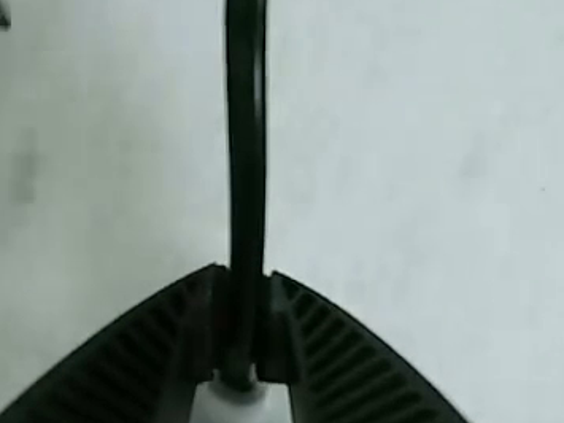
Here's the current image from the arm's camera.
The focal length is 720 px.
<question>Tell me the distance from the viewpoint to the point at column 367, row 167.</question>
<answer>0.189 m, roughly.</answer>
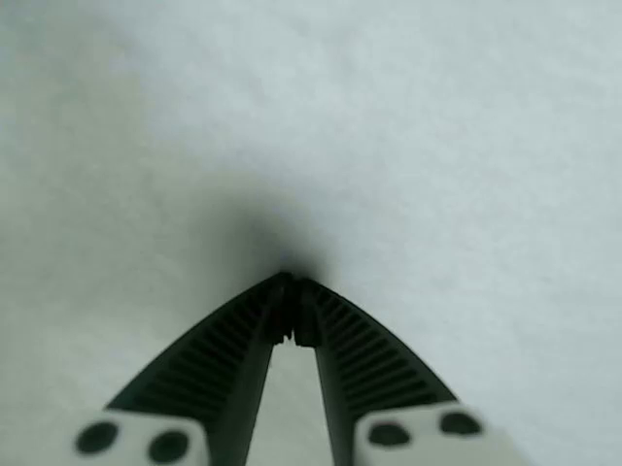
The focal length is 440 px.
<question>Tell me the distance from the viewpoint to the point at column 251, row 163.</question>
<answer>0.127 m, roughly.</answer>
